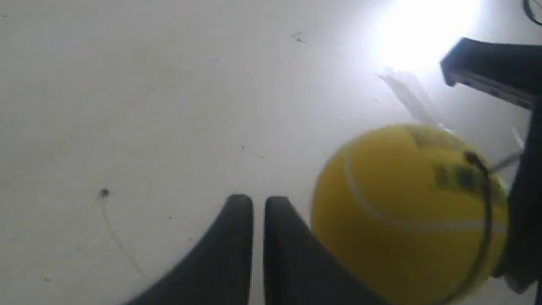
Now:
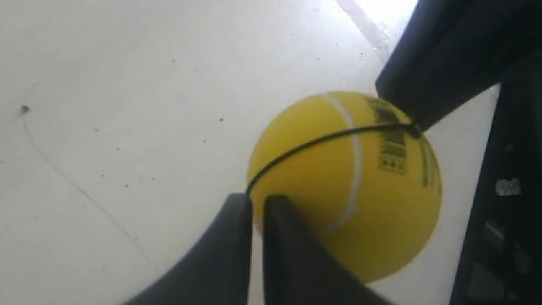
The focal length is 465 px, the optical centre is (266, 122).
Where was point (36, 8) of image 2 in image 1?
[121, 87]
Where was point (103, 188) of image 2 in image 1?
hidden
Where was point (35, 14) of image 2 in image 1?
[119, 94]
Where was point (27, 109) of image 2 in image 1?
[106, 192]
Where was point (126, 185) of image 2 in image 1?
hidden
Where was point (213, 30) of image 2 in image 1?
[281, 117]
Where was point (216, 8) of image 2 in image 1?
[283, 94]
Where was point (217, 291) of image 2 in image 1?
on the gripper
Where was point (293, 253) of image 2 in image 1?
on the gripper
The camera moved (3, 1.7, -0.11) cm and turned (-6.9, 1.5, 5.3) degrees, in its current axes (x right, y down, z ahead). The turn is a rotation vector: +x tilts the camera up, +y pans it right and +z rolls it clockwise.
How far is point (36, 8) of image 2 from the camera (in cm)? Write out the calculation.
Same point in image 1: (121, 87)
Lens distortion: small
Corrected for the turn = (121, 87) rotated by (6.9, -1.5, -5.3) degrees = (100, 44)
Disparity in x = 100 - 36 = 64 px
Pixels from centre = 100 - 266 = -166 px
Depth = (focal length · move right - pixels from centre · move ahead) / disparity = (465 · 3 - (-166) · (-0.11)) / 64 = (1395 - 18.26) / 64 = 1376.74 / 64 = 21.5 cm
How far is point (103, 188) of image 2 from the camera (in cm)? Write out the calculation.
Same point in image 1: hidden, so can't triangulate
Estimated depth ≈ 18.9 cm
